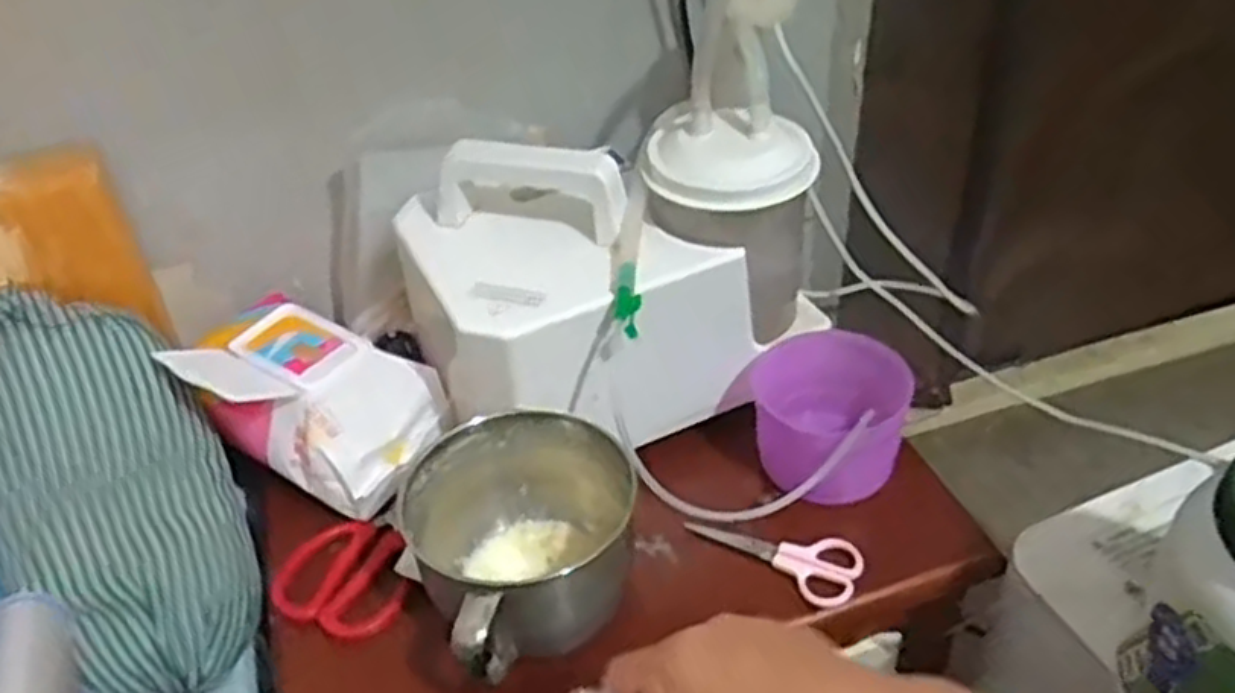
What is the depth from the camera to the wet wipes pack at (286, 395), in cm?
69.6
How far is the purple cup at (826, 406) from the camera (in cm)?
67.8
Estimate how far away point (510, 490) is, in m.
0.559
